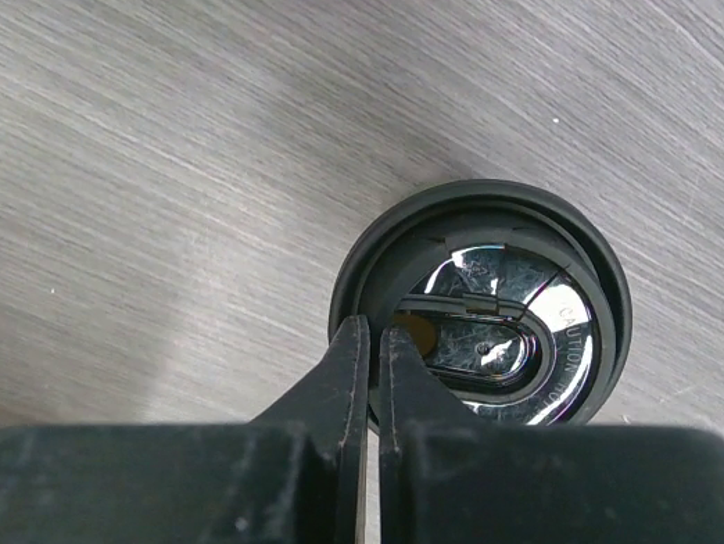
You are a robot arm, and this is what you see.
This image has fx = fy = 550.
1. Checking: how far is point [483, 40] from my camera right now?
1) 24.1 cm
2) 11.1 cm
1) 24.1 cm
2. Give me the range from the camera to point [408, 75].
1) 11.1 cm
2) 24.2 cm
2) 24.2 cm
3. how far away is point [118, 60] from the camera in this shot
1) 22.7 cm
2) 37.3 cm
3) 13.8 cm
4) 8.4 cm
1) 22.7 cm
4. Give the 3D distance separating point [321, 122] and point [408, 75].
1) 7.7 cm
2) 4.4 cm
2) 4.4 cm
